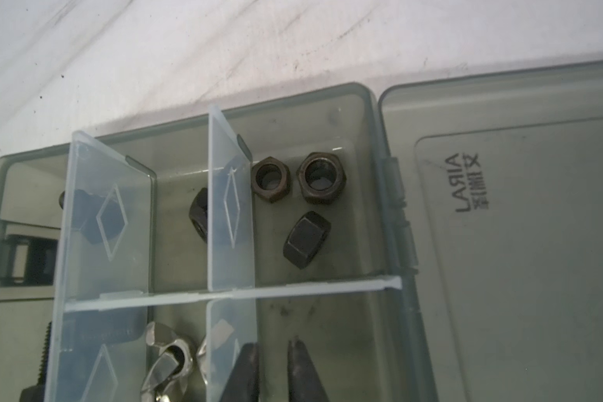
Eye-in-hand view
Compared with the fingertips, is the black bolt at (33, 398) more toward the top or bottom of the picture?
Bottom.
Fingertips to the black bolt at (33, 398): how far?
~13.0 centimeters.
